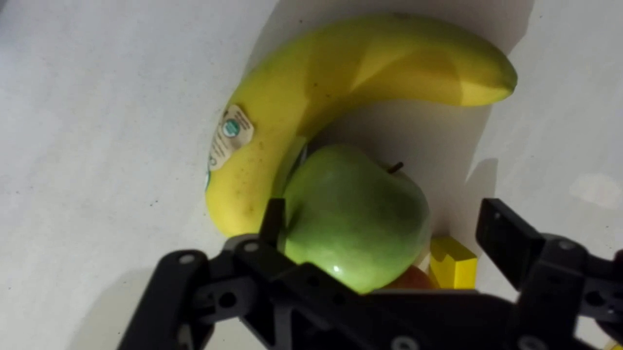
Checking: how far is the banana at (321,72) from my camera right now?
15.5 cm
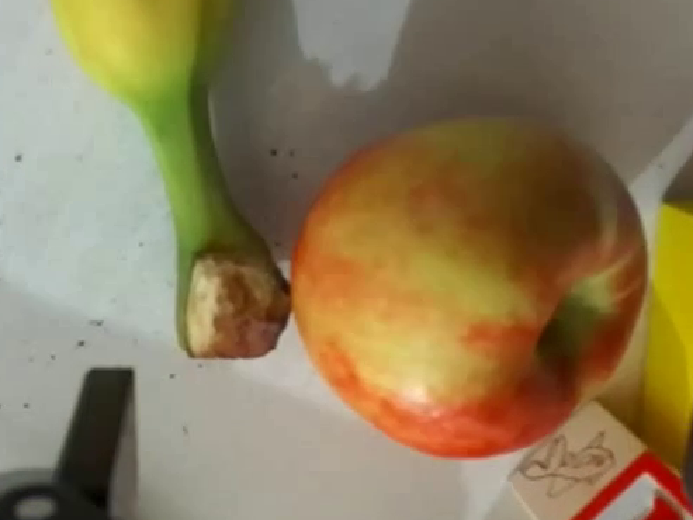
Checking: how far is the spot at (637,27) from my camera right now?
24.0 cm
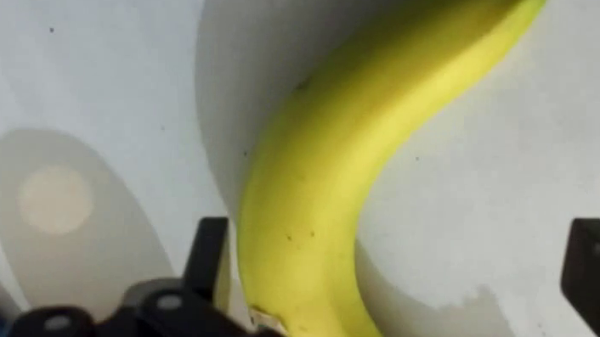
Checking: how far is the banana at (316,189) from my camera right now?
20.4 cm
